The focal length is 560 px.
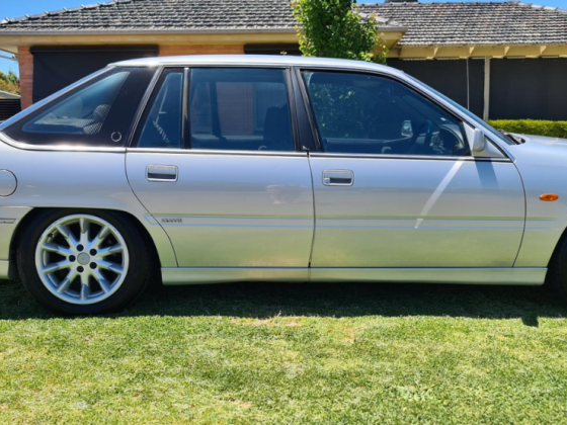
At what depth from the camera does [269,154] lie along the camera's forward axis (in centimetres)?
353

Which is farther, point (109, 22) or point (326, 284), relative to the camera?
point (109, 22)

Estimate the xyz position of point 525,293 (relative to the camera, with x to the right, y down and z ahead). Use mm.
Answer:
(1791, 602, 4060)

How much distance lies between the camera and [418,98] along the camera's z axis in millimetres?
3667

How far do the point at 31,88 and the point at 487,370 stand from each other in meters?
12.9

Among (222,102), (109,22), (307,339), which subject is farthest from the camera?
(109,22)

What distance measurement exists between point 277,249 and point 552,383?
1716 mm

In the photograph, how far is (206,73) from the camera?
375 centimetres

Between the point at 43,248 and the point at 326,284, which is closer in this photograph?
the point at 43,248

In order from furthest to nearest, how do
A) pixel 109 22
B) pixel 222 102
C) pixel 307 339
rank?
1. pixel 109 22
2. pixel 222 102
3. pixel 307 339

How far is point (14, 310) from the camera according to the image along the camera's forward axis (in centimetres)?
378

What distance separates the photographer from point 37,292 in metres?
3.59

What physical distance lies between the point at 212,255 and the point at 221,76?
121 centimetres

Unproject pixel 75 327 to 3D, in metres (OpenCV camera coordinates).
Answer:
(-1.25, 0.69, 3.40)

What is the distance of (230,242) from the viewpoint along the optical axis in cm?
355

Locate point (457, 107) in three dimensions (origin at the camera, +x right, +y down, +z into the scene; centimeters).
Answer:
(115, -69, 365)

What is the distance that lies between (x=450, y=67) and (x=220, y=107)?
38.4 feet

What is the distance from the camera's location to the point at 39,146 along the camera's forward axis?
358cm

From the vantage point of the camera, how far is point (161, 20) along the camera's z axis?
43.4ft

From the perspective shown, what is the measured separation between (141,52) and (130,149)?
401 inches

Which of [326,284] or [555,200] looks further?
[326,284]

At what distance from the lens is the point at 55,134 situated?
3625 mm

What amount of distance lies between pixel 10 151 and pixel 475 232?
9.75 ft
